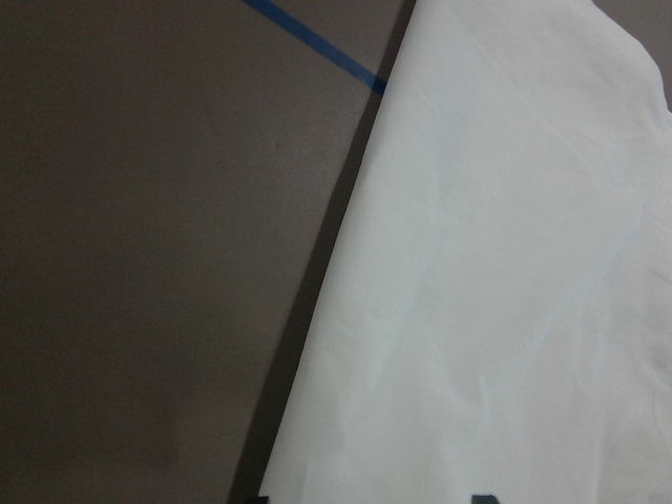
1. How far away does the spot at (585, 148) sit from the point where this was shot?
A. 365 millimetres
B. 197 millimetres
A
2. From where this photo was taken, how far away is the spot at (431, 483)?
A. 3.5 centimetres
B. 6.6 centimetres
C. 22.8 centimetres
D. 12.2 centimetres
C
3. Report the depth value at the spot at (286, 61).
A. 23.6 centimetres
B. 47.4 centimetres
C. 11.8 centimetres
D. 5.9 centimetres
A
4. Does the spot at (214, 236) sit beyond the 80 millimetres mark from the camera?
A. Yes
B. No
A
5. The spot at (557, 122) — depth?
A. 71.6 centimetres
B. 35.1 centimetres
B
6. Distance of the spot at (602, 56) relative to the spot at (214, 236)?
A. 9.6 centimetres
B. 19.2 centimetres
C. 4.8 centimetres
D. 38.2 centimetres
D
